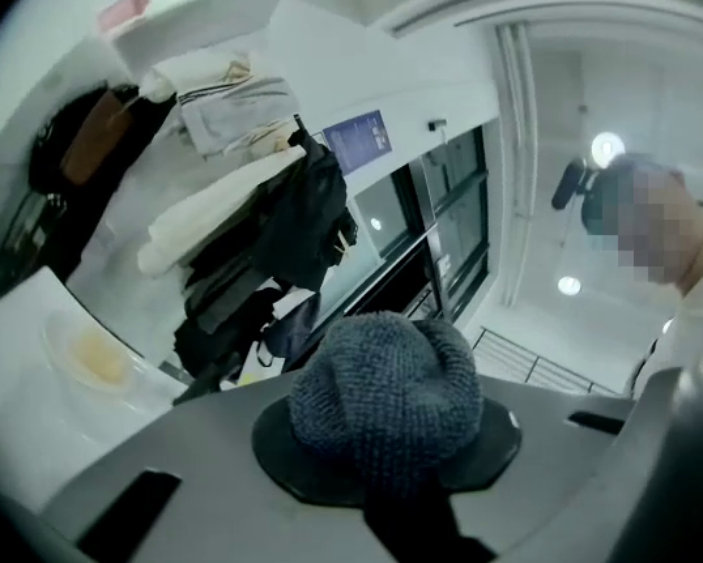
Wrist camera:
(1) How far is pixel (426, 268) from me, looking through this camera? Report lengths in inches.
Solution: 99 in
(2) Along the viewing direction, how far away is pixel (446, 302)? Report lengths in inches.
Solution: 123 in
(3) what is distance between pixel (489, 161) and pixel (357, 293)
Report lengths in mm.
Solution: 3039 mm
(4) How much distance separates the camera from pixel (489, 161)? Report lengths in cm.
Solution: 240 cm
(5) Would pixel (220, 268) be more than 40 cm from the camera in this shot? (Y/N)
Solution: Y
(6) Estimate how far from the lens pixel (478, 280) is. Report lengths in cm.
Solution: 404 cm
